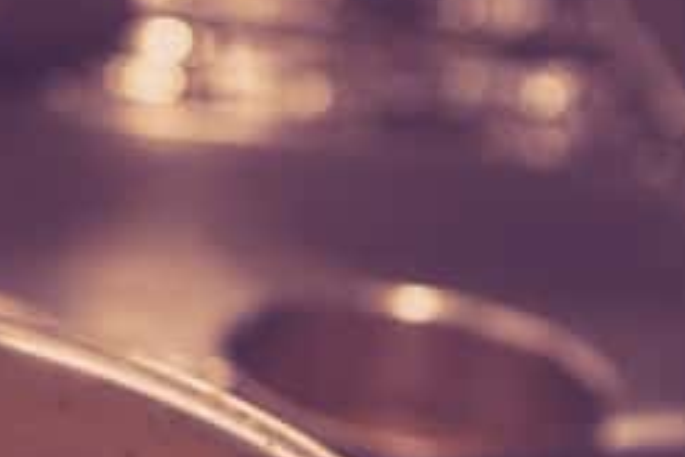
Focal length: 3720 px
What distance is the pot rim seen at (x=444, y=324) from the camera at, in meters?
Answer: 1.120
